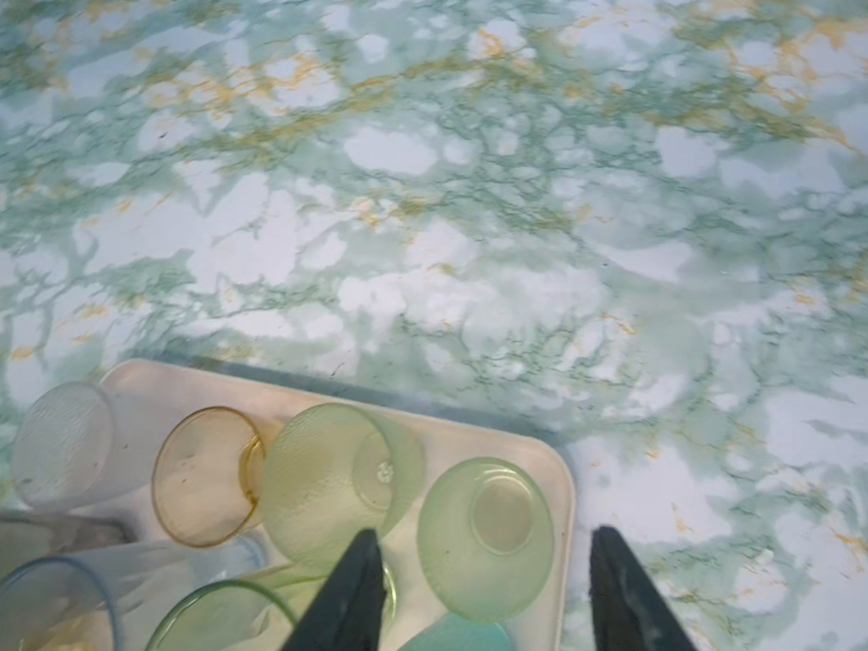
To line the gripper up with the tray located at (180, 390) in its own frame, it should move 236 mm left and 175 mm down.
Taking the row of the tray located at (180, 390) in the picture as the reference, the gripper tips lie below it.
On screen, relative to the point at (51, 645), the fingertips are higher.
